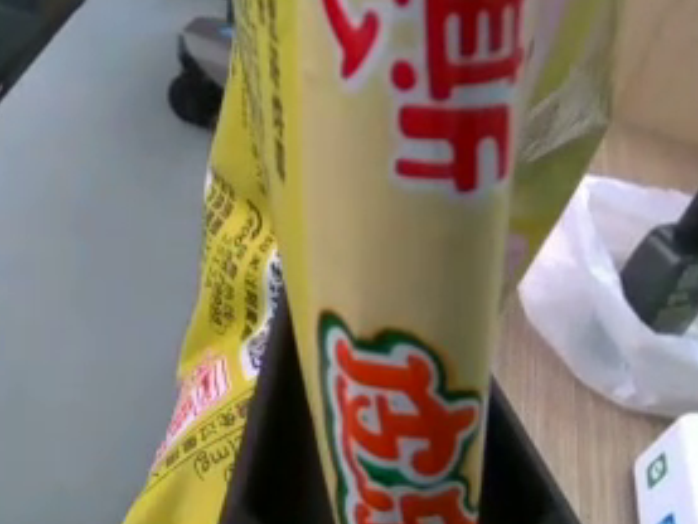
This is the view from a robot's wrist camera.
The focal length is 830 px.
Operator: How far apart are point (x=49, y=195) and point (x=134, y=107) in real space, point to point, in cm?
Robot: approximately 47.7cm
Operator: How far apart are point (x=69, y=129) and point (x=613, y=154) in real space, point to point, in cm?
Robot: approximately 147.9cm
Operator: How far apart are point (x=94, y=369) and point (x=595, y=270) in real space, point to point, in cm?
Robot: approximately 108.7cm
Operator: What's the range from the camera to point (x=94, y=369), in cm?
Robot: approximately 141.5cm
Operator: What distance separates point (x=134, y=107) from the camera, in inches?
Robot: approximately 85.2in
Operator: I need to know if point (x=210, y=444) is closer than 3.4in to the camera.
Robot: no
